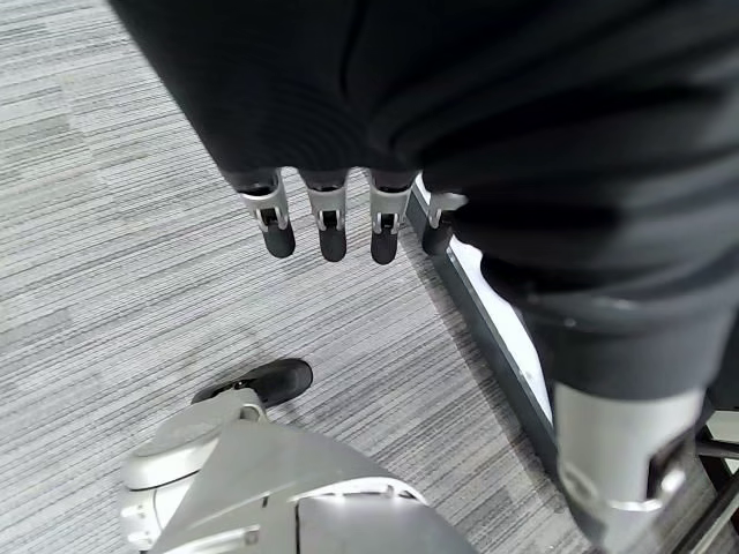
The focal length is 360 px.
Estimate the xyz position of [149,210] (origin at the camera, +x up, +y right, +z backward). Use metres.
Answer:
(0.144, -0.374, -0.599)

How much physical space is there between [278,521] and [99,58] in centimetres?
83.0

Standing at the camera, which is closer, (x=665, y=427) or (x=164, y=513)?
(x=665, y=427)

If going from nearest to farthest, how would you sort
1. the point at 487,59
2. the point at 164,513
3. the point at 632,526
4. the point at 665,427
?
1. the point at 487,59
2. the point at 665,427
3. the point at 632,526
4. the point at 164,513

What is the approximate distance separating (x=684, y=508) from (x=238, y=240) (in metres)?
1.072

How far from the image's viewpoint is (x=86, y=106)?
0.605 m

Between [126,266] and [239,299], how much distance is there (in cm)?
17.9

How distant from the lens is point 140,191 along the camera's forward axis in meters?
0.601

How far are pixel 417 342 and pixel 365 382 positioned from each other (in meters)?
0.122

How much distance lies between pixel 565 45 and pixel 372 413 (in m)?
0.625

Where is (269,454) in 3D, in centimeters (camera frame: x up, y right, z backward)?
(-7.7, -5.2, -17.8)

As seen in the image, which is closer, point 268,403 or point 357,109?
point 357,109

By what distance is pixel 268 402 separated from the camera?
0.555 meters

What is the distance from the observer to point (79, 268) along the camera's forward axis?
22.04 inches

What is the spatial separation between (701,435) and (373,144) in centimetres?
100.9

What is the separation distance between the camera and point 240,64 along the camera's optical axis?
56mm

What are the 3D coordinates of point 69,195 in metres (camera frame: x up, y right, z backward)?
(0.163, -0.489, -0.577)

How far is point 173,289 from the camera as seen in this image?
1.925ft

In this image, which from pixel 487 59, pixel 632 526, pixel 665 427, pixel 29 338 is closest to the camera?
pixel 487 59

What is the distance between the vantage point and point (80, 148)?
594 mm

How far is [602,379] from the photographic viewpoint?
71mm

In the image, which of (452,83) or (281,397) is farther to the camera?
(281,397)

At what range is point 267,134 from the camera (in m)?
0.074
